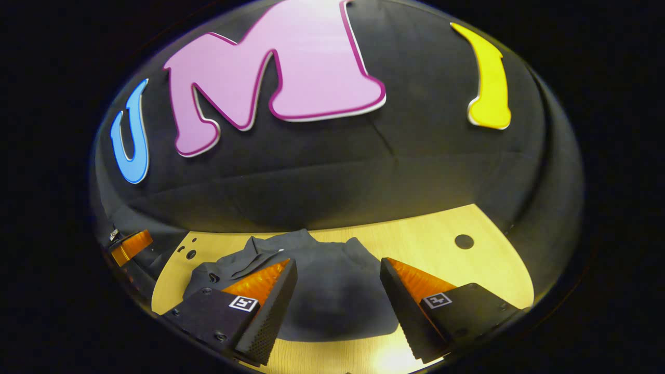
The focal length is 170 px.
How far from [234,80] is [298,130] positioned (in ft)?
0.414

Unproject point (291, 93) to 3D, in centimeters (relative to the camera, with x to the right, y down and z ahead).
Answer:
(-5.2, -13.6, 16.7)

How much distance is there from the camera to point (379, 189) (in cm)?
31.8

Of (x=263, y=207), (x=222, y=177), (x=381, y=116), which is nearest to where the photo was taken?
(x=381, y=116)

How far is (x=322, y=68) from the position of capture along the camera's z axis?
145 mm

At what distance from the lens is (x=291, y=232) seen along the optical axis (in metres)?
0.430

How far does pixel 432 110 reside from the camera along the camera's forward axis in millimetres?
189

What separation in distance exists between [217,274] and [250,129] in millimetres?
411

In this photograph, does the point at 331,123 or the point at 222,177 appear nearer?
the point at 331,123

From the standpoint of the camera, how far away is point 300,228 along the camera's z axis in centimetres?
42.7

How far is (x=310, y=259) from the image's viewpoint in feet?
1.157

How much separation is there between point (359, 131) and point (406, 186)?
16.9 cm

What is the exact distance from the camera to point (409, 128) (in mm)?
215

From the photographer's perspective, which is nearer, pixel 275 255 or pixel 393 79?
pixel 393 79

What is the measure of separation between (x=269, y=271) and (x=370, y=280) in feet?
0.758

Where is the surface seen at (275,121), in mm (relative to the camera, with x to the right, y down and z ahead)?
(-79, -105, 196)

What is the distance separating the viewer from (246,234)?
0.471 meters

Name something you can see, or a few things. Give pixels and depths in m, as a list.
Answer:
- black cloth wall [338, 176]: 0.283 m
- wooden table [441, 249]: 0.309 m
